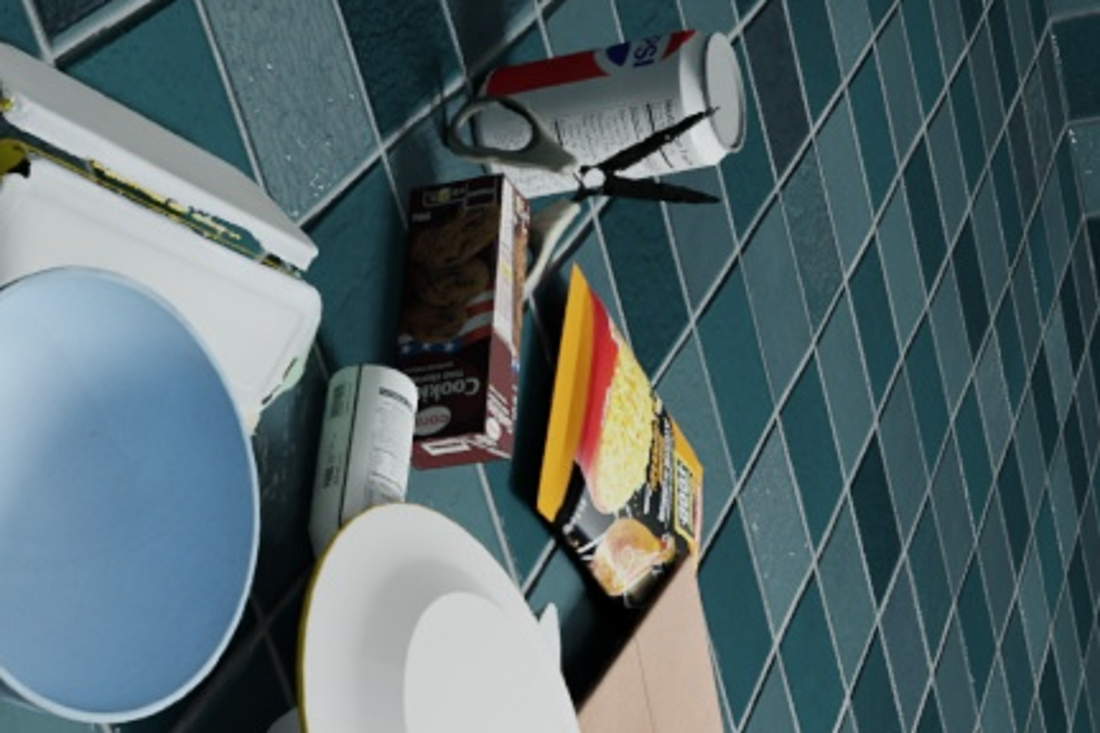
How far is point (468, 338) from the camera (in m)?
1.135
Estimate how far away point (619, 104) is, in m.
1.210
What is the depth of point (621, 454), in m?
1.355
